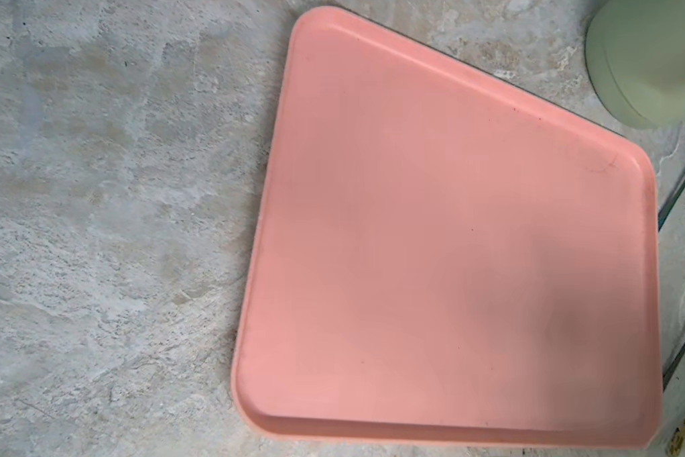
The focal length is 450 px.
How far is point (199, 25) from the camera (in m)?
0.28
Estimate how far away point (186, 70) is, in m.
0.27
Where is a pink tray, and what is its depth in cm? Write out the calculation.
Location: (450, 310)
Edge pixels: (445, 442), (459, 63)
Size in the image = sqrt((459 - 445)^2 + (442 - 63)^2) = 379 px
Actual size ≈ 26.9 cm
Depth = focal length * actual size / size in the image = 450 * 26.9 / 379 = 31.9 cm
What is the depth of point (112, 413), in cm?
23.1
